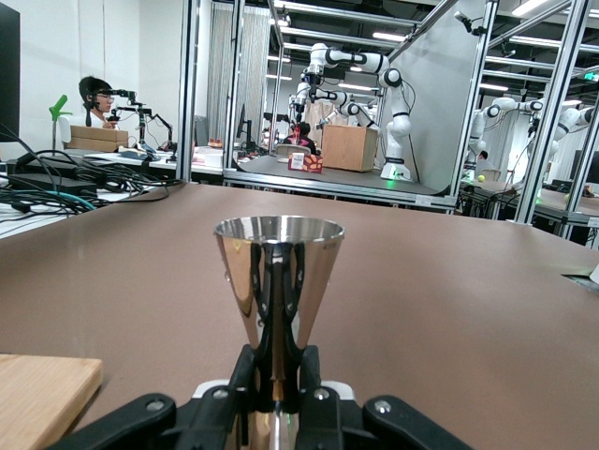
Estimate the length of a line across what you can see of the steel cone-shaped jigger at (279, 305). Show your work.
Real size ≈ 7.1 cm
Edge pixels: (279, 217), (279, 403)
Size in pixels = 403 − 217 = 186 px
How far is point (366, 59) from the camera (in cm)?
227.7
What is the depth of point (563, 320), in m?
0.474
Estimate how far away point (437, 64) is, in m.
2.323
